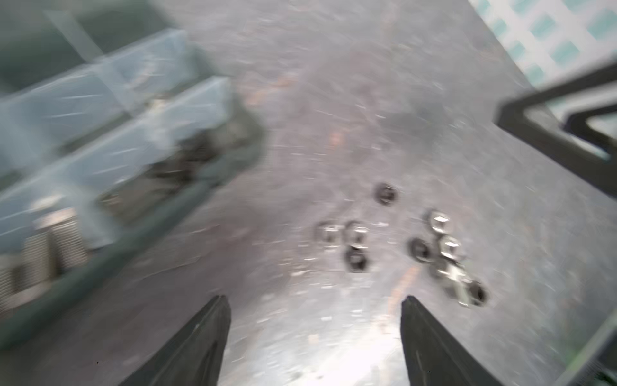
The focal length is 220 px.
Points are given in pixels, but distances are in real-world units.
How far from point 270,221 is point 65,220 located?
0.160 m

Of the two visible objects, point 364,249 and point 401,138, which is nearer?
point 364,249

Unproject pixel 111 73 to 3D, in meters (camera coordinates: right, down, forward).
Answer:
(-0.175, -0.092, 0.187)

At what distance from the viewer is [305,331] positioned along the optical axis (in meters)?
0.199

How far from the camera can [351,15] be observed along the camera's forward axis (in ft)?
1.172

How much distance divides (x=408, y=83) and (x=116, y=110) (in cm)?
37.3

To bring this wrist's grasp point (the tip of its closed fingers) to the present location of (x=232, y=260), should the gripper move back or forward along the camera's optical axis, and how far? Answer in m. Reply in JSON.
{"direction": "forward", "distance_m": 0.111}

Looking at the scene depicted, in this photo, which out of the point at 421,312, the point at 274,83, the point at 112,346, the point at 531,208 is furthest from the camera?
the point at 531,208

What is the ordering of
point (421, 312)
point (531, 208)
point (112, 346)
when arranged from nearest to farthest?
point (421, 312), point (112, 346), point (531, 208)

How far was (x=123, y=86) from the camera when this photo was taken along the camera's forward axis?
20.2 cm

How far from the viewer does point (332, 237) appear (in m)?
0.232

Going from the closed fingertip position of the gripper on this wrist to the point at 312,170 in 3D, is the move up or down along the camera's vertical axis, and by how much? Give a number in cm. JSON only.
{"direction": "up", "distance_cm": 6.9}

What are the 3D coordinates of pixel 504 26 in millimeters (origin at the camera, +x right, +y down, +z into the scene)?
(404, -315, 452)

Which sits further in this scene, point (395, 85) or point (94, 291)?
point (395, 85)

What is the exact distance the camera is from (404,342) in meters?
0.078

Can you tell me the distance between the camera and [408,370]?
0.248ft

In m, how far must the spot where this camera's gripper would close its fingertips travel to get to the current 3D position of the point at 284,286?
0.123

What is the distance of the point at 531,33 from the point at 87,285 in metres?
0.740

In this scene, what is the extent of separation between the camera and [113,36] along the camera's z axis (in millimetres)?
223

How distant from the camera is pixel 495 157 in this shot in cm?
32.4

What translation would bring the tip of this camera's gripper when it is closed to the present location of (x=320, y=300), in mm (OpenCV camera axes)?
(9, 53, 116)

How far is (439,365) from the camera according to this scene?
6.1 cm

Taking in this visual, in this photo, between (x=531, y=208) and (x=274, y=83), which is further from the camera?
(x=531, y=208)

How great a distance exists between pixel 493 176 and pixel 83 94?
0.477 m

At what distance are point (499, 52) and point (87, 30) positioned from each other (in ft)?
2.049

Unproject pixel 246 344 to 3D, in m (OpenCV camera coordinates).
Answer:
(-0.057, 0.128, 0.187)

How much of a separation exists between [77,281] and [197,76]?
208mm
